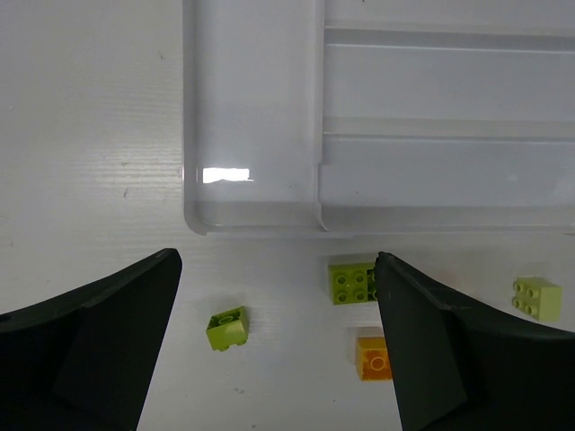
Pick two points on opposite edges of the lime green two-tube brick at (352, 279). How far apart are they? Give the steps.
Real size ≈ 3.5 cm
Edge pixels: (351, 264), (354, 303)
Size in the image = √((354 − 351)² + (303 − 264)²) = 39 px
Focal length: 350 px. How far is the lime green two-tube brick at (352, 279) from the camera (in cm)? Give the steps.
Distance from the camera = focal length × real size / size in the image = 350 × 3.5 / 39 = 31.4 cm
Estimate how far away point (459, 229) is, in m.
0.33
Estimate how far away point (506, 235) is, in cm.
33.2
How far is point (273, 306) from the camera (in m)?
0.33
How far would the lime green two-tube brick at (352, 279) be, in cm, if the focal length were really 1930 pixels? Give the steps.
Distance from the camera = focal length × real size / size in the image = 1930 × 3.5 / 39 = 173.2 cm
